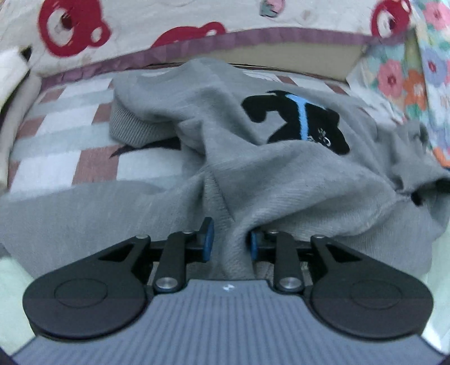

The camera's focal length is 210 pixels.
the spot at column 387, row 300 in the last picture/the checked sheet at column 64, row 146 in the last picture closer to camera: the spot at column 387, row 300 in the last picture
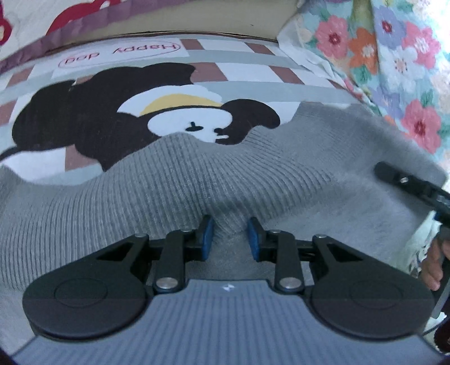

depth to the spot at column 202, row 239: 0.102 m
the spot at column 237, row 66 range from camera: 0.404 m
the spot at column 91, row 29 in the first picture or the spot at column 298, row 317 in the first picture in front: the spot at column 298, row 317 in the first picture
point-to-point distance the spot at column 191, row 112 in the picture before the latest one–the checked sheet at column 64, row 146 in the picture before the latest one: 0.227 m
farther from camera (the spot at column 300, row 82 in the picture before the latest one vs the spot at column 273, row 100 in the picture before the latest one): the spot at column 300, row 82 in the picture before the latest one
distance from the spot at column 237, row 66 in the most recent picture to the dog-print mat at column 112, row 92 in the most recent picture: 0.259 m
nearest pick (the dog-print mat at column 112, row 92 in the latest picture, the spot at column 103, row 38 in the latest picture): the dog-print mat at column 112, row 92 in the latest picture
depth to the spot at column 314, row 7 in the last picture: 0.448 m
